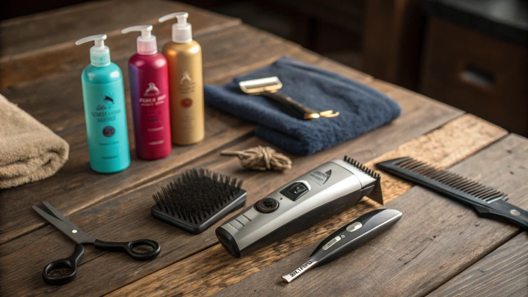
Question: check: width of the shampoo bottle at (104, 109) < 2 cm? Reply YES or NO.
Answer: NO

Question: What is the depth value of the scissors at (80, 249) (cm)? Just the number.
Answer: 93.2

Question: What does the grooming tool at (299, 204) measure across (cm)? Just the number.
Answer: 5.5

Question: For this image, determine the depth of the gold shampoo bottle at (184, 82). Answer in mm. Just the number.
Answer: 1086

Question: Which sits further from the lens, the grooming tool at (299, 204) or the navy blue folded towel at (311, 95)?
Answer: navy blue folded towel

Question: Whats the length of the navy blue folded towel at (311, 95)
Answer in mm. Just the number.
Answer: 276

